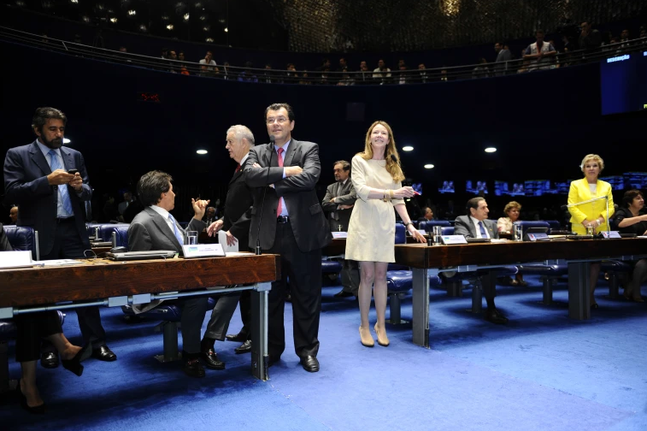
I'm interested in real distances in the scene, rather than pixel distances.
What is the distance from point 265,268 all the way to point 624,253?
11.4 ft

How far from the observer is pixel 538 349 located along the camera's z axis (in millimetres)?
3012

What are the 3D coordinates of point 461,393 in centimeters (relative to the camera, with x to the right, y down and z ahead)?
(69, 89, 219)

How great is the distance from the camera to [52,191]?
2537 mm

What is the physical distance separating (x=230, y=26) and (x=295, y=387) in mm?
14597

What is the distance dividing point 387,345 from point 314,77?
11149 millimetres

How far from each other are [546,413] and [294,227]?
1538 mm

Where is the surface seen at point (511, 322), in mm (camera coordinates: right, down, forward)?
(1645, 939, 3830)

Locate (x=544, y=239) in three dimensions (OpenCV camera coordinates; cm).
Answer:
(183, 19, 362)

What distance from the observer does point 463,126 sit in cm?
1024

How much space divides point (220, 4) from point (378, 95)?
748cm

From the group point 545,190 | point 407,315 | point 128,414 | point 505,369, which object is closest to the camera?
point 128,414

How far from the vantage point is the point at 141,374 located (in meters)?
2.54

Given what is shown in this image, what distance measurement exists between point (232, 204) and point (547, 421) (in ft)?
6.98

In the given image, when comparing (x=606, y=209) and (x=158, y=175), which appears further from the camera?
(x=606, y=209)

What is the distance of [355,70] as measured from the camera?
13.4m

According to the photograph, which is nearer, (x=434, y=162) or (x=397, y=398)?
(x=397, y=398)

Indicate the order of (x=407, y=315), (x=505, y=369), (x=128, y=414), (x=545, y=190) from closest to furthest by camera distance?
(x=128, y=414) → (x=505, y=369) → (x=407, y=315) → (x=545, y=190)

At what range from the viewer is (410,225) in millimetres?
3056

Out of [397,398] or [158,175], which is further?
[158,175]

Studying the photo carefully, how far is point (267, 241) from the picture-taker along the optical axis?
2.55m

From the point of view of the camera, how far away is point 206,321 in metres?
4.03

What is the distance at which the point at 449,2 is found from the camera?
525 inches
